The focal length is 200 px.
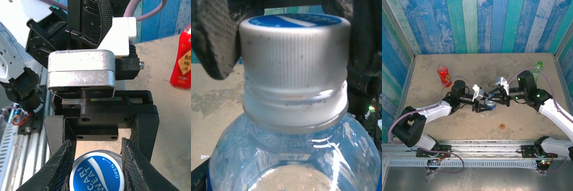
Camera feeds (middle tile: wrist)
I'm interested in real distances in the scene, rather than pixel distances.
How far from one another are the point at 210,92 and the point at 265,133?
46.4 centimetres

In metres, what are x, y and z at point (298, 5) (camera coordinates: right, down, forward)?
(0.007, -0.050, 0.107)

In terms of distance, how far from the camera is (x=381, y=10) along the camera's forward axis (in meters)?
0.038

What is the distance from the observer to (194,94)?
48.0 cm

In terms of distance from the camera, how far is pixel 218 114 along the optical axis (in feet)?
1.400

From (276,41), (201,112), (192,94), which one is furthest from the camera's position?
(192,94)

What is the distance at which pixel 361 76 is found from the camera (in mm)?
364

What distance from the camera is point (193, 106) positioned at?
0.443 metres

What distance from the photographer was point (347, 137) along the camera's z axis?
0.203 ft

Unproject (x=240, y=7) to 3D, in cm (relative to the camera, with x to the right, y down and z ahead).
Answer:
(-2.0, -3.8, 8.4)

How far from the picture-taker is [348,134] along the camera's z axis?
2.50 inches

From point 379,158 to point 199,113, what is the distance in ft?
1.352

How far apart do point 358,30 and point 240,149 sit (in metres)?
0.048

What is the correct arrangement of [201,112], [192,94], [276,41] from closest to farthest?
[276,41], [201,112], [192,94]

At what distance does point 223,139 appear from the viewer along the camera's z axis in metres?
0.074

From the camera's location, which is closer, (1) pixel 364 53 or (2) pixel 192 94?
(1) pixel 364 53

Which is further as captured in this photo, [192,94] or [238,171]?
[192,94]

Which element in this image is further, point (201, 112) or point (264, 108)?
point (201, 112)

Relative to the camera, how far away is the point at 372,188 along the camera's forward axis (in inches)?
2.27

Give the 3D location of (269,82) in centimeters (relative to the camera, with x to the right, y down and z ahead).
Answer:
(-0.4, -0.3, 4.8)

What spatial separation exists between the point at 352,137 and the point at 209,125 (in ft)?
1.243

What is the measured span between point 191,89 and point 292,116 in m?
0.500
